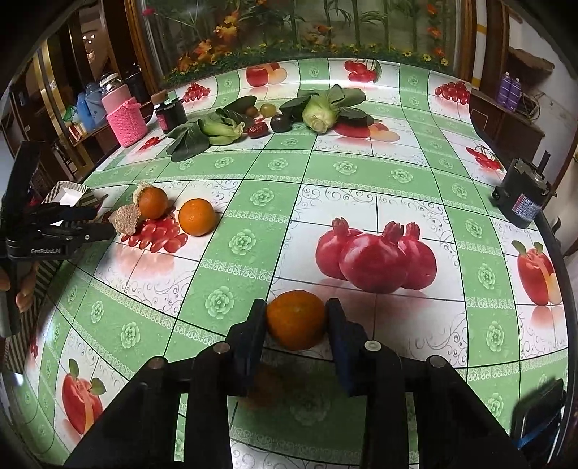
1. Which one is more distant from the lens: the spot at <433, 246> or the spot at <414, 150>?
spot at <414, 150>
2. closer one? the spot at <117, 220> / the spot at <347, 142>
spot at <117, 220>
3. If I'm looking through this camera, how far away is the spot at <111, 269>, in mm? Just the number.
162
4. camera to the spot at <428, 187> distance pls
Answer in mm. Just the number.
185
5. Under 400 mm from the camera, the spot at <289, 214>? Reply YES or NO.
YES.
